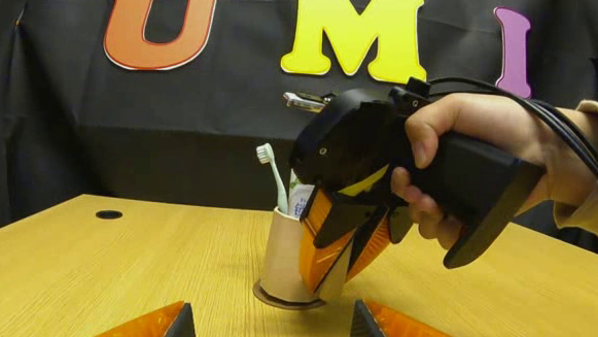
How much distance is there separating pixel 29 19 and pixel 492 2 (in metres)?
1.241

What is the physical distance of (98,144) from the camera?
0.625 metres

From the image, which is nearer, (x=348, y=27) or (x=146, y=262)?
(x=146, y=262)

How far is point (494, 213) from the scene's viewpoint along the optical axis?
15.3 cm

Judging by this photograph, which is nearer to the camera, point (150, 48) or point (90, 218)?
point (90, 218)

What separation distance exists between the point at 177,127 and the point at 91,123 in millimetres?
205

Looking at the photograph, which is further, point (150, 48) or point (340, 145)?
point (150, 48)

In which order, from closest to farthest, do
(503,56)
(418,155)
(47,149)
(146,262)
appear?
(418,155)
(146,262)
(47,149)
(503,56)

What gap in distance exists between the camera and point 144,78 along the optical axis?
63.3cm

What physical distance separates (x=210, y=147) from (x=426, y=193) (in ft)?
1.784

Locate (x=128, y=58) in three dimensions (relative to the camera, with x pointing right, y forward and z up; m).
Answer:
(-0.375, 0.624, 0.281)

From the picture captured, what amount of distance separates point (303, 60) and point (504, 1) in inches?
25.55

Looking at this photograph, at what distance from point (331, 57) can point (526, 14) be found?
24.76 inches

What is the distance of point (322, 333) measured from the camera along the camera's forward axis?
0.262m

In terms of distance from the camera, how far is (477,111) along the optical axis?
179 millimetres

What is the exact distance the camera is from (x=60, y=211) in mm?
492

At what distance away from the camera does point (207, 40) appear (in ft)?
2.149

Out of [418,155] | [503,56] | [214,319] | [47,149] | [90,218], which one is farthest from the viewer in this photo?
[503,56]

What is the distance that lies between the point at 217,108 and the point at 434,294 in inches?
22.02

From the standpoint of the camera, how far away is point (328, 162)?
0.219m

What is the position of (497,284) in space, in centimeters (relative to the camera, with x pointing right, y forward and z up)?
(27.8, 36.9, -17.9)

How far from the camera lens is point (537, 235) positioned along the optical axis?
627mm

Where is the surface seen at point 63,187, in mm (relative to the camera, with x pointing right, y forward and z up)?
(-542, 619, -47)
